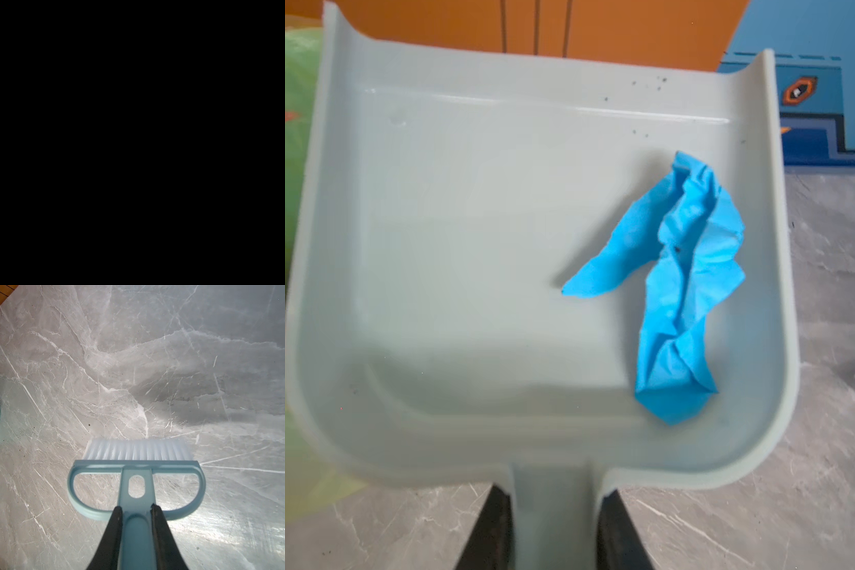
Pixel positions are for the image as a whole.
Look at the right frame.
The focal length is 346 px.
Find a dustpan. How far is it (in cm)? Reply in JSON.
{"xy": [472, 225], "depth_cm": 11.6}
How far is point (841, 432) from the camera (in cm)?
40.5
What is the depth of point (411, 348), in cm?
11.0
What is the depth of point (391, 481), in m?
0.073
